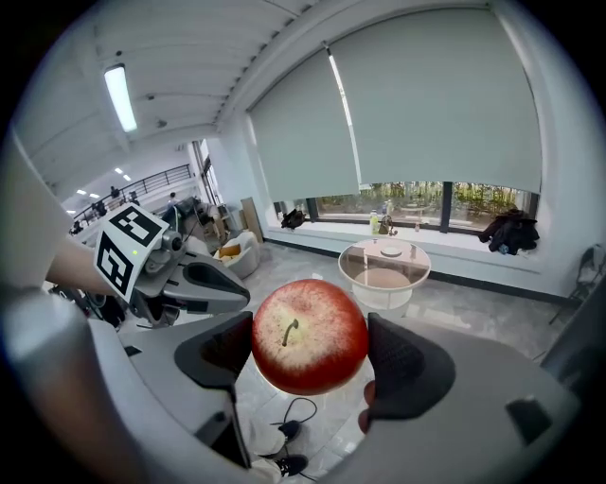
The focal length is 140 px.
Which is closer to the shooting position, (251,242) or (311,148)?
(311,148)

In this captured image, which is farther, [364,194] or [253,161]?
[253,161]

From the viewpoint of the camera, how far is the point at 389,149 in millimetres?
1179

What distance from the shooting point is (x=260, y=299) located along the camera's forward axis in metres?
1.65

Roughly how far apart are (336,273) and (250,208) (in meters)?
2.51

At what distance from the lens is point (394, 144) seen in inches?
44.16

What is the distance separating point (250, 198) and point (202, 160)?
6.02m

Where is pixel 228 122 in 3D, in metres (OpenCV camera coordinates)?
(-1.667, -2.684, 2.390)

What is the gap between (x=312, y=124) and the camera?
1572 millimetres

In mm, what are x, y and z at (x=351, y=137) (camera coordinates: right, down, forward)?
(544, -1204, 1365)

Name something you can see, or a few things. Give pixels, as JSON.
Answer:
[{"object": "apple", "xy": [310, 336]}]

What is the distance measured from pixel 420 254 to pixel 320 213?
5.859 feet

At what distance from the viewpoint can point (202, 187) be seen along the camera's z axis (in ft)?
22.26

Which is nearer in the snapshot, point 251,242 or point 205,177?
point 251,242

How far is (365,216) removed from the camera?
1932 millimetres

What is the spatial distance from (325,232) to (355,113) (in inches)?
59.31

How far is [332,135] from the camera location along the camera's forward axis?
4.897 ft

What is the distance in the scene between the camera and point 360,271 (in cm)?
96.8
